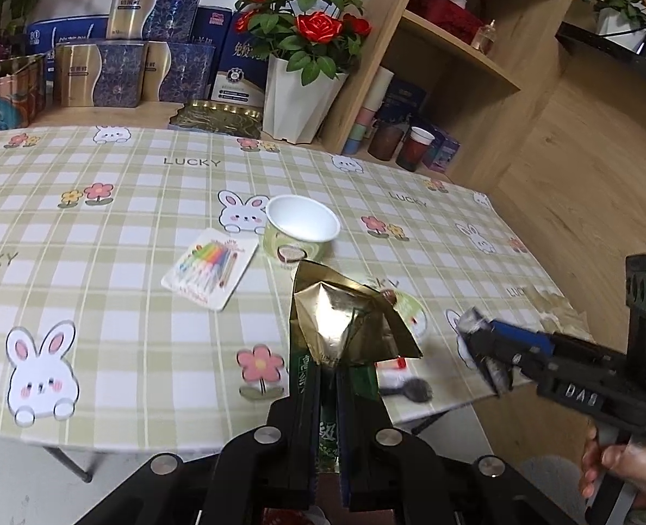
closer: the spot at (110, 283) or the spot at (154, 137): the spot at (110, 283)
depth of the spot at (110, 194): 37.1 cm
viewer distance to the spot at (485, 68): 69.6 cm
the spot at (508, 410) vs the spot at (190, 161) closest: the spot at (190, 161)
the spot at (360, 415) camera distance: 8.6 cm
